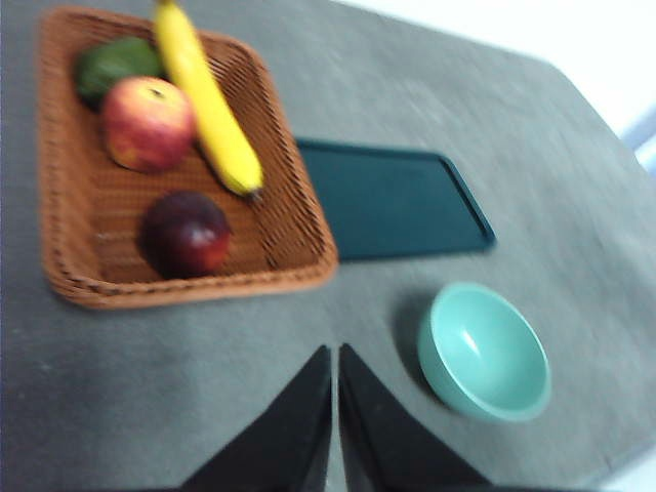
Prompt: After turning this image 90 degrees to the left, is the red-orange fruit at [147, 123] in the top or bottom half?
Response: bottom

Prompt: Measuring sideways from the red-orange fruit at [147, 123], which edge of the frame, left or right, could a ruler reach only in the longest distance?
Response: right

